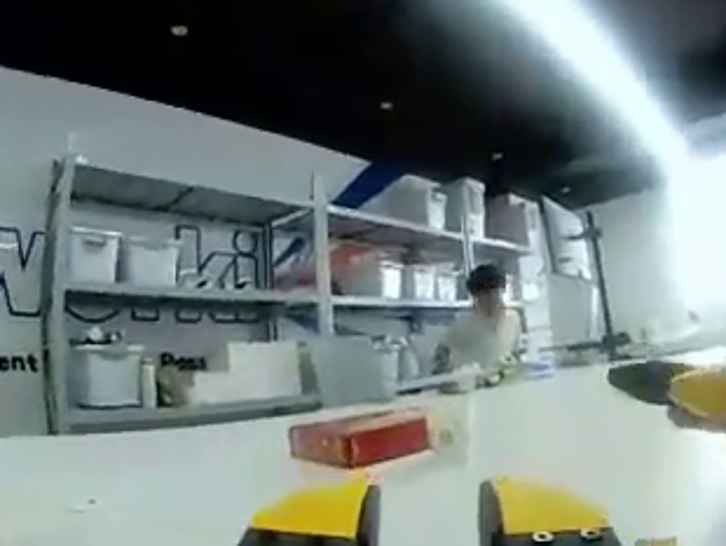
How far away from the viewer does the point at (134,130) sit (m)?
2.64 meters.
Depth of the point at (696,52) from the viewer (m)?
2.69 meters.
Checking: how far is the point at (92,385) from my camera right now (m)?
1.82 meters.
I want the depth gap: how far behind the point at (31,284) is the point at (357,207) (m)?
1.64 meters.
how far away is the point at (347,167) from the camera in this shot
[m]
3.80 meters.
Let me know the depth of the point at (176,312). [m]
2.60 meters.
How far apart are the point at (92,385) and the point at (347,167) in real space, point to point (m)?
2.56 meters.
